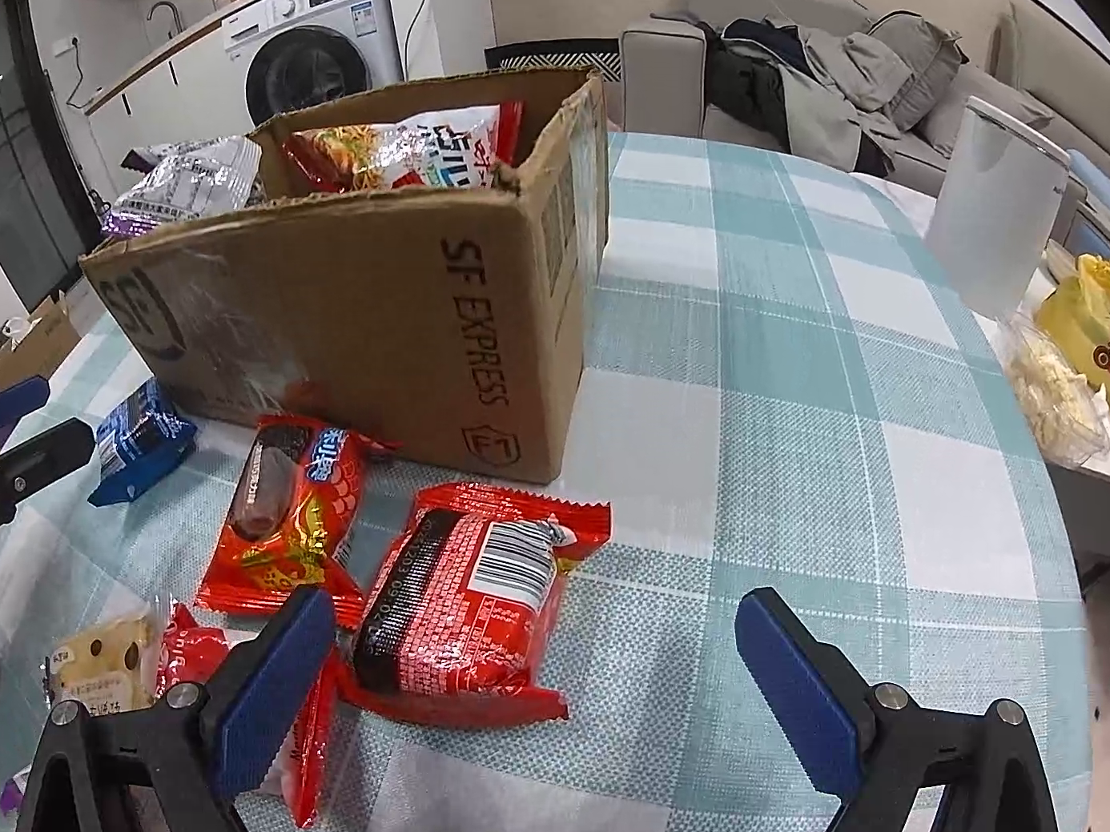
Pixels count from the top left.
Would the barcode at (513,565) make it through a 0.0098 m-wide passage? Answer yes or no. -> No.
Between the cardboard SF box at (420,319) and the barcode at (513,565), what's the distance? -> About 0.071 m.
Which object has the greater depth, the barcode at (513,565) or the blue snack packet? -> The blue snack packet.
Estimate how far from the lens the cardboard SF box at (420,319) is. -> About 0.125 m.
